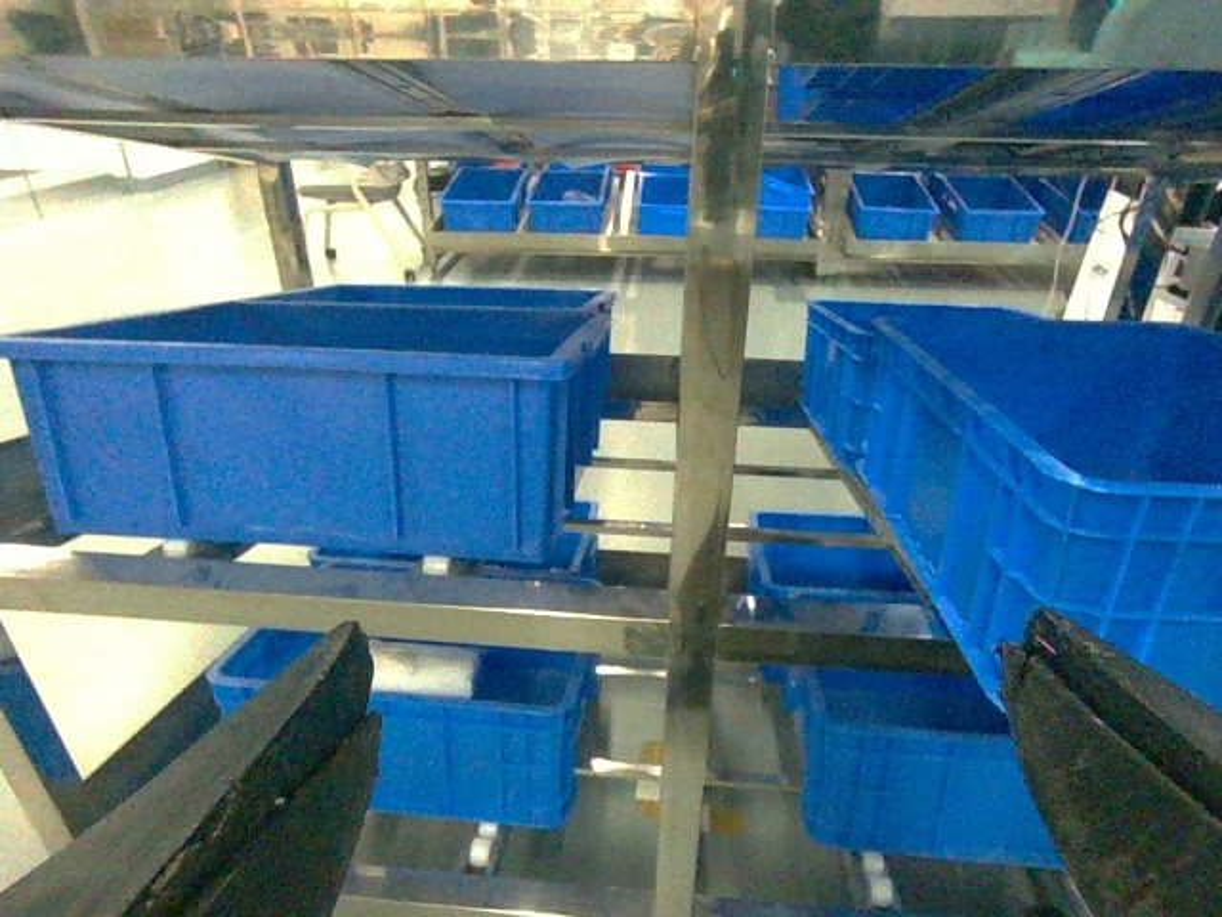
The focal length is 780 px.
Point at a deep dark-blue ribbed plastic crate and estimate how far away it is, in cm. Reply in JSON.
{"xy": [363, 428], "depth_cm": 60.4}
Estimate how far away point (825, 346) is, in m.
1.03
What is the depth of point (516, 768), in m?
0.87
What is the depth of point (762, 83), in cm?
40.6
